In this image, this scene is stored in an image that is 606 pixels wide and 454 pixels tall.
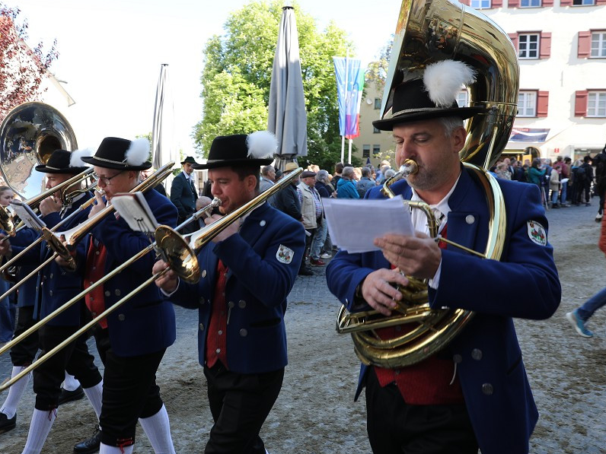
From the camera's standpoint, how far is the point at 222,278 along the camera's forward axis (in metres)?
2.91

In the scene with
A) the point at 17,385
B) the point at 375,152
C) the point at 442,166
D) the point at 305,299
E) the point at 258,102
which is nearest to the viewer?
the point at 442,166

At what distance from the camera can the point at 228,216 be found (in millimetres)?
2643

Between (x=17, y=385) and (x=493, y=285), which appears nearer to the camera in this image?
(x=493, y=285)

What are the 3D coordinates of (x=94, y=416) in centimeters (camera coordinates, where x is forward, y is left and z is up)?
(474, 177, -161)

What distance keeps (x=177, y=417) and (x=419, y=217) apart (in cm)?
319

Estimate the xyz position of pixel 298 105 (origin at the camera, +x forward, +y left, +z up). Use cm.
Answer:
(1088, 9, 230)

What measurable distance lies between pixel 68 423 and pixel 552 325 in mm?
5502

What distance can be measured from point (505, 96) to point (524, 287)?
831 millimetres

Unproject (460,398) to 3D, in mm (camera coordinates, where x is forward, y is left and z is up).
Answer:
(2111, -565, -619)

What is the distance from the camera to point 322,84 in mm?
35993

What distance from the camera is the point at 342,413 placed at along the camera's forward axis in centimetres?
464

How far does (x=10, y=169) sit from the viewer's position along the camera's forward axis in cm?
556

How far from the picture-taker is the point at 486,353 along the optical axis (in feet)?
6.69

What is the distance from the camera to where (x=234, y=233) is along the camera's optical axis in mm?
2569

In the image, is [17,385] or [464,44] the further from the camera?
[17,385]

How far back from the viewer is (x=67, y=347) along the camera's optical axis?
380 cm

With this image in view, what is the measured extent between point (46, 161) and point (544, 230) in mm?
5038

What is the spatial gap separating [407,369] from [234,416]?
95cm

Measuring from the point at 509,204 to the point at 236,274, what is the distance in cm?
117

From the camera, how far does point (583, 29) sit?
32217 millimetres

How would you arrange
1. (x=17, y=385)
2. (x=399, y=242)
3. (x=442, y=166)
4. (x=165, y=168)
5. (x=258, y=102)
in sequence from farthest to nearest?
1. (x=258, y=102)
2. (x=17, y=385)
3. (x=165, y=168)
4. (x=442, y=166)
5. (x=399, y=242)

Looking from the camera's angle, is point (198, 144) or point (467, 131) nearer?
point (467, 131)
